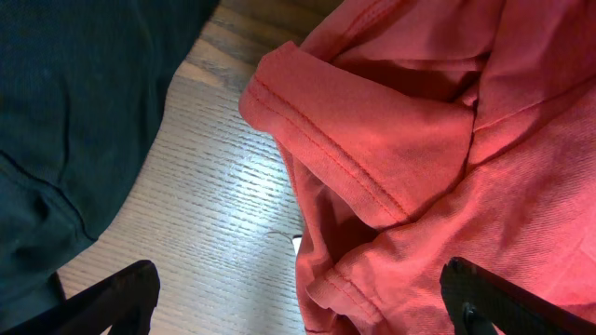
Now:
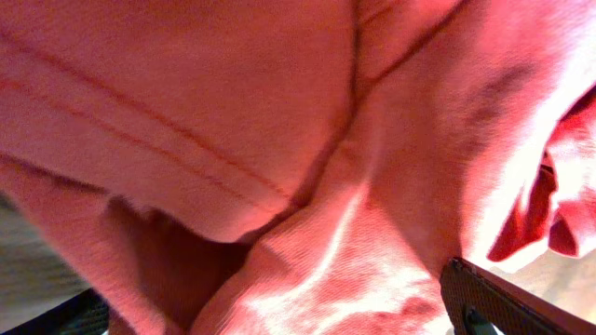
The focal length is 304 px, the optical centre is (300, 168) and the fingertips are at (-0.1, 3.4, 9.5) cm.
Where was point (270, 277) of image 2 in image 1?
[385, 249]
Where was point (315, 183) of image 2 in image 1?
[423, 211]
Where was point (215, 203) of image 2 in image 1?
[369, 205]
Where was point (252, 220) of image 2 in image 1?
[385, 219]
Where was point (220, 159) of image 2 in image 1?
[377, 186]
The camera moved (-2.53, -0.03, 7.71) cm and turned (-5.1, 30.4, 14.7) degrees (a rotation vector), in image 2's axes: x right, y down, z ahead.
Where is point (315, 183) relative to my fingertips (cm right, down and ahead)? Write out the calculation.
Match in image 1: (423, 211)
Lens distortion: small
With the camera's turn undone = (423, 211) rotated by (5.1, -30.4, -14.7) degrees = (260, 171)
Parallax in x = 260 − 315 = -55 px
Pixels from centre = 260 − 300 = -40 px
Depth = (focal length × move right − pixels from centre × move ahead) / parallax = (304 × (-2.53) − (-40) × 7.71) / (-55) = (-769.12 − (-308.4)) / (-55) = -460.72 / (-55) = 8.4 cm
Right of the camera = (x − centre x) × depth / focal length = (315 − 300) × 8.4 / 304 = 0.4 cm
Down from the camera = (y − centre y) × depth / focal length = (183 − 168) × 8.4 / 304 = 0.4 cm
Offset = (right, down, depth) − fingertips = (0.4, 0.4, 8.4) − (-0.1, 3.4, 9.5) = (0.5, -3.0, -1.1) cm
Would closing now pinch that exact spot? no
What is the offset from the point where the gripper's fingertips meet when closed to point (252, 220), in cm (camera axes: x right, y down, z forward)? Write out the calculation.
Match in image 1: (385, 219)
Lens distortion: small, but there's too little parallax to triangulate reliably
Depth ≈ 8.8 cm
Right of the camera = (x − centre x) × depth / focal length = (252 − 300) × 8.8 / 304 = -1.4 cm
Down from the camera = (y − centre y) × depth / focal length = (220 − 168) × 8.8 / 304 = 1.5 cm
Offset = (right, down, depth) − fingertips = (-1.4, 1.5, 8.8) − (-0.1, 3.4, 9.5) = (-1.3, -1.9, -0.7) cm
Would closing now pinch that exact spot? no
